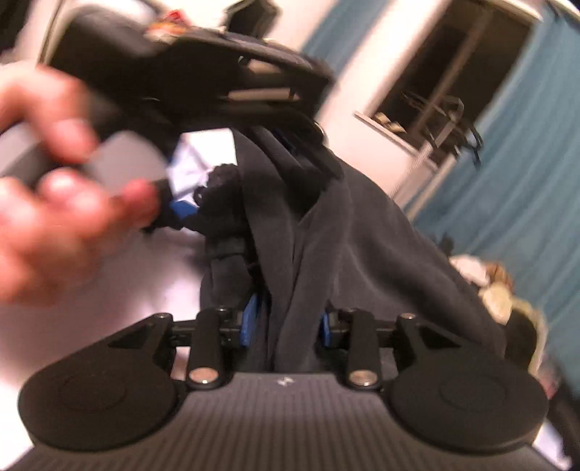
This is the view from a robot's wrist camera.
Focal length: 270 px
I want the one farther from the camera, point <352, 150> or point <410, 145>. Point <352, 150> sits farther back.
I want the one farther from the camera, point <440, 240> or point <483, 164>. Point <440, 240> sits farther back.
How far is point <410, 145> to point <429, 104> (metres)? Roughly 0.35 m in a straight line.
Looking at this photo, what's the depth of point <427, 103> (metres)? Around 1.43 m.
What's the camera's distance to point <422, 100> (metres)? The camera is 1.46 m from point <422, 100>.
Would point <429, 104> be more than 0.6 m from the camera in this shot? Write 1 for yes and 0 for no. 1
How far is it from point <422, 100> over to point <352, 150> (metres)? About 0.61 m.
